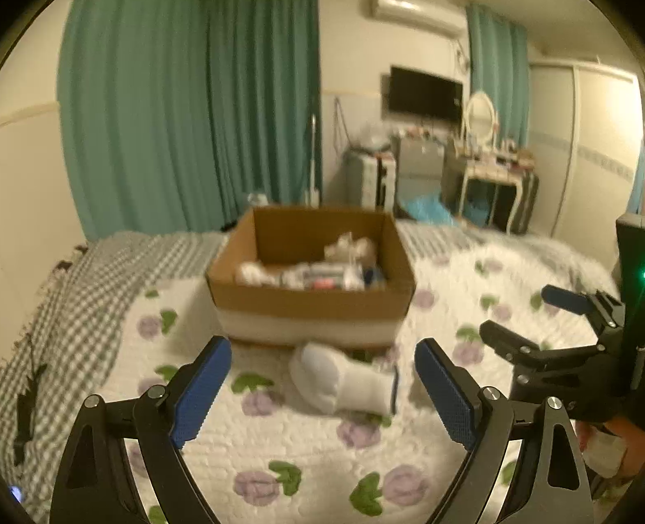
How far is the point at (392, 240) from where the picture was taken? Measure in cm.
About 34.8 cm.
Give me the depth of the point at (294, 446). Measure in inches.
Approximately 8.2 in.
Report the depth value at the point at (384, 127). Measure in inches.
Maybe 71.7 in.
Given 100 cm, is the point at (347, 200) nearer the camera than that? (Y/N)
N.
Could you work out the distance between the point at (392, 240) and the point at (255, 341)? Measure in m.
My estimate is 0.228 m.
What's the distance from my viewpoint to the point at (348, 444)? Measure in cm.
About 21.4 cm.
